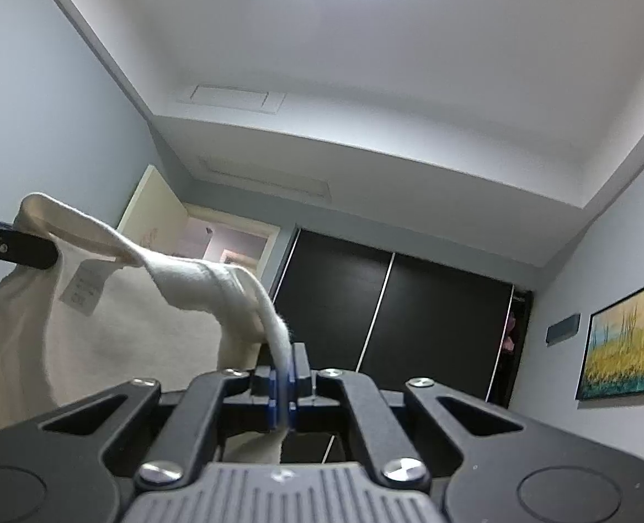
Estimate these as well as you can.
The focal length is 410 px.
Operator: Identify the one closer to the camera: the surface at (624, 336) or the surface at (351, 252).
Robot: the surface at (624, 336)
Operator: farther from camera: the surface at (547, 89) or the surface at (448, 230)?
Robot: the surface at (448, 230)
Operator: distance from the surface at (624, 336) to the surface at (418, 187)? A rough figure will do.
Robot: approximately 1.5 metres
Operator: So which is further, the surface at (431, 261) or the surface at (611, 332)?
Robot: the surface at (431, 261)
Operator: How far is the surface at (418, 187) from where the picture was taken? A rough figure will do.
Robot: approximately 2.5 metres
